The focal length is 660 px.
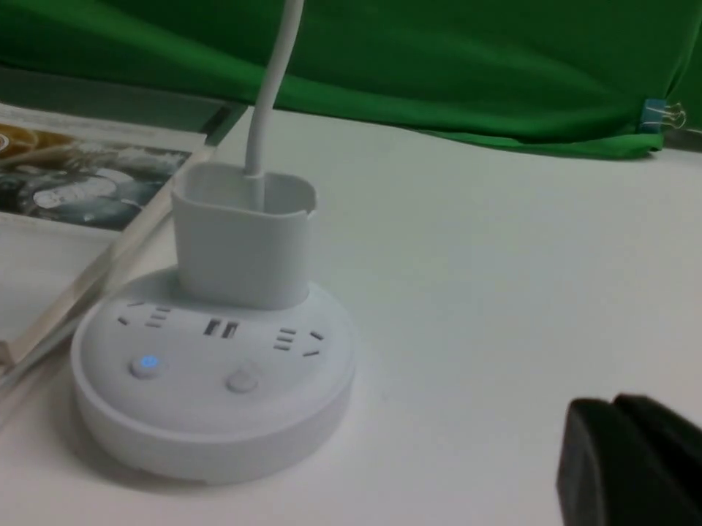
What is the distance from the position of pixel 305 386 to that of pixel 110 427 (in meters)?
0.084

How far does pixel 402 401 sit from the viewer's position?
34.8cm

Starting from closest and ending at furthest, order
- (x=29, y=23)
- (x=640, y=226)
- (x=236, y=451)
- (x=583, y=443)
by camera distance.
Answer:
(x=583, y=443) → (x=236, y=451) → (x=640, y=226) → (x=29, y=23)

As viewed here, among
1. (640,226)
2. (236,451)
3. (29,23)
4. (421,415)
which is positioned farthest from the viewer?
(29,23)

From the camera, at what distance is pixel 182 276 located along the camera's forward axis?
0.349 metres

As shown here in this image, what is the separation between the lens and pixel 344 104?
2.261 ft

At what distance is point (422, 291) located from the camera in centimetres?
44.0

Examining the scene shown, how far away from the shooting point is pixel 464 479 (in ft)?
1.007

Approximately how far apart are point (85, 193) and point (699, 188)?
0.553 metres

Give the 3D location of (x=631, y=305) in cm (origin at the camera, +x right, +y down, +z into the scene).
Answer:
(19.3, 2.9, 45.3)

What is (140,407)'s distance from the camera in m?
0.284

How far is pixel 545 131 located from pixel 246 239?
45.8cm

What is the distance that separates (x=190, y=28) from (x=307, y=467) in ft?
1.697

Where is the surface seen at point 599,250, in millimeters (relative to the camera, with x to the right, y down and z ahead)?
(195, -9, 516)

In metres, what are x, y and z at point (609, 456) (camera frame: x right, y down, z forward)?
(0.035, 0.026, 0.089)

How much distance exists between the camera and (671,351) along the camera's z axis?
412 mm

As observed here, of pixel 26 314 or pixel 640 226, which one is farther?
pixel 640 226

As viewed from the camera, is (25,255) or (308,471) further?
(25,255)

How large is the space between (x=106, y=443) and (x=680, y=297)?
38.7 cm

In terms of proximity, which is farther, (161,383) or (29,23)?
(29,23)

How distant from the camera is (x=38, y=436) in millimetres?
305

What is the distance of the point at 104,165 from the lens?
455 mm

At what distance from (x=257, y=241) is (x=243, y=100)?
40.3 cm
